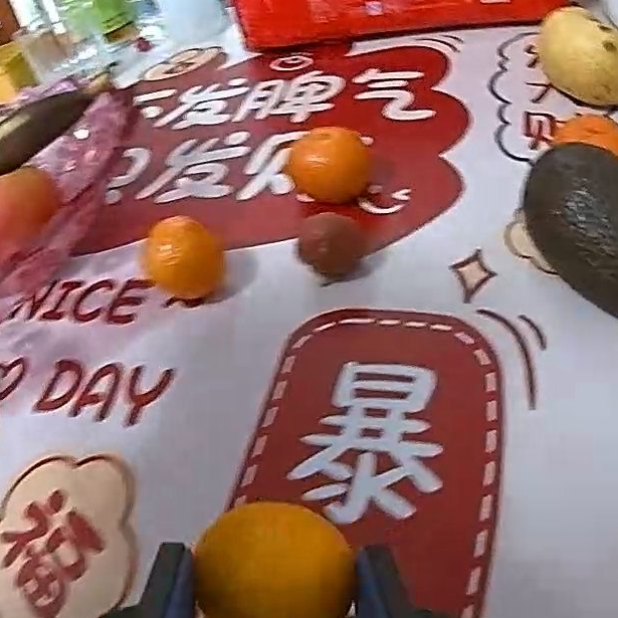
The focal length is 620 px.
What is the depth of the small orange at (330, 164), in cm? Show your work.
Physical size ≈ 4.3 cm
Edge pixels: (286, 164), (370, 164)
Size in the image = 370 - 286 = 84 px
Distance = focal length × physical size / size in the image = 620 × 4.3 / 84 = 31.7 cm
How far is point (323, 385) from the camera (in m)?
0.25
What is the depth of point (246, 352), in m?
0.27
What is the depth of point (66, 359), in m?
0.30
